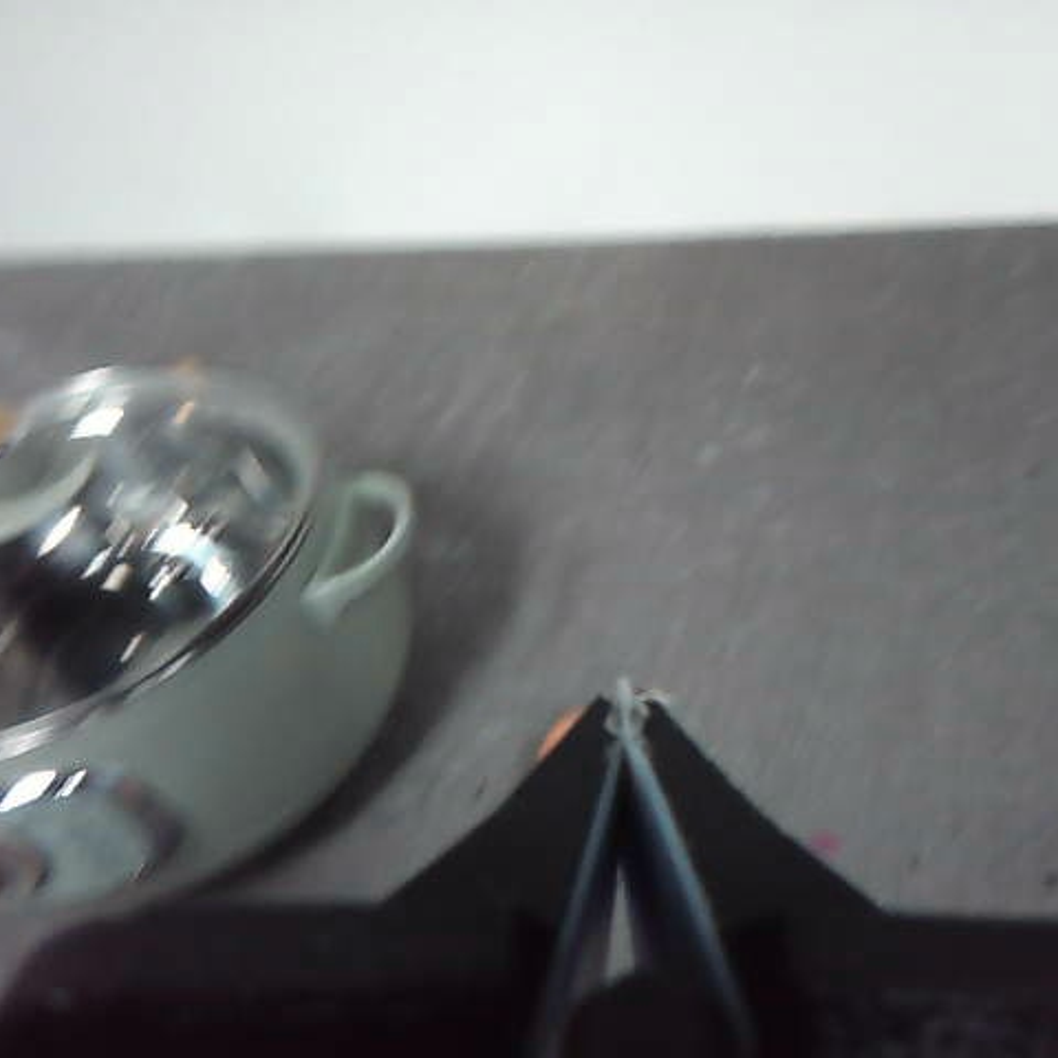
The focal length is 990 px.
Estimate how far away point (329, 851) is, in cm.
45.1
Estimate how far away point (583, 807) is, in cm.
9.6
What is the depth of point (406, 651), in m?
0.49
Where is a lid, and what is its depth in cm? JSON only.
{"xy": [100, 519], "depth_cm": 48.4}
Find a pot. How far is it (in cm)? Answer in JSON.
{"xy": [164, 618], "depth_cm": 51.0}
